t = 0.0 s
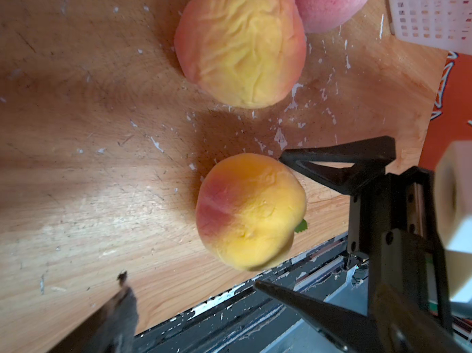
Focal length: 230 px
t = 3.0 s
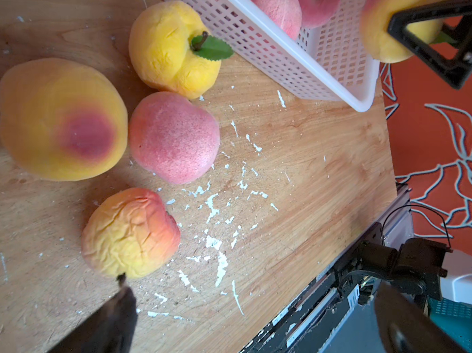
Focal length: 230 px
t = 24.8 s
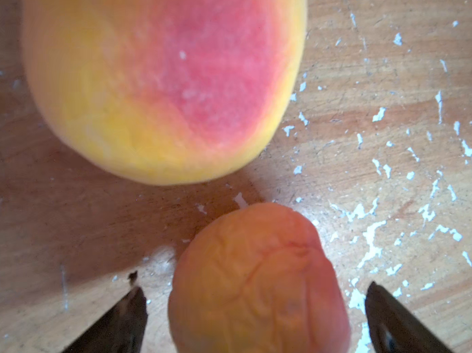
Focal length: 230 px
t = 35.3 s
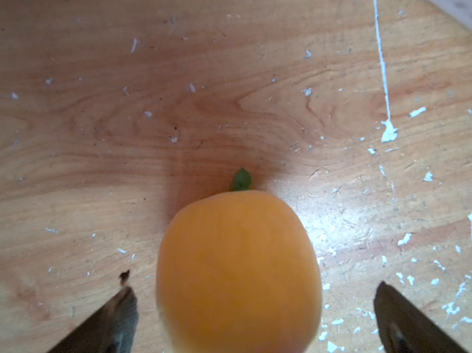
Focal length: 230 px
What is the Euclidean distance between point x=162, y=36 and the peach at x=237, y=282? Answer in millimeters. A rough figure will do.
111
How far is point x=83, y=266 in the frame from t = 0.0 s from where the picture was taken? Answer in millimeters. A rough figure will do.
149
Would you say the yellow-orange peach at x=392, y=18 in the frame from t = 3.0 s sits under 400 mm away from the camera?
yes
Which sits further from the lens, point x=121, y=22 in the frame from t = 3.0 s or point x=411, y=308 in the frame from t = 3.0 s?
point x=121, y=22 in the frame from t = 3.0 s
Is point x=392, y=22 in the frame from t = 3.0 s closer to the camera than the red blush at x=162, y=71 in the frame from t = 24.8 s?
no
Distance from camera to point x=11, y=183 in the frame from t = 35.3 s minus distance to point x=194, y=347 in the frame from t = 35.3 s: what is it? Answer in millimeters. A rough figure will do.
52
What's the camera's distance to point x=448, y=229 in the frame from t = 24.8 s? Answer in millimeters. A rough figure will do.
171
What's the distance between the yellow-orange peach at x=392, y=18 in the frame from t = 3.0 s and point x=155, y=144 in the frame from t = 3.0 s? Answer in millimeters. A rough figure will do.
240
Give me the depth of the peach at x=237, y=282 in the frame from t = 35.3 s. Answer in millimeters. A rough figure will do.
76
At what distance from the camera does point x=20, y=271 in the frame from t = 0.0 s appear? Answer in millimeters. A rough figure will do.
131
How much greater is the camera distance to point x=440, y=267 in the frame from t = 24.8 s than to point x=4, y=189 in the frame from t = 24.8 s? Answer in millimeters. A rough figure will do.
75
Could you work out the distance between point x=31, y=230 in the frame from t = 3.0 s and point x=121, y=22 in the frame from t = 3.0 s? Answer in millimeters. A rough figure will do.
193
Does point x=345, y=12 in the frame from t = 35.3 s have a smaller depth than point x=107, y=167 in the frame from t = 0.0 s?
yes
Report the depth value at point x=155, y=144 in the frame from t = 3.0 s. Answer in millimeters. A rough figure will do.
186
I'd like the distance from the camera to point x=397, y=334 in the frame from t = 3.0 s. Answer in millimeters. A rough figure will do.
71
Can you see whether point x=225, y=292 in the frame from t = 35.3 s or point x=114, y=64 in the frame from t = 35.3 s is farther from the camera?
point x=114, y=64 in the frame from t = 35.3 s
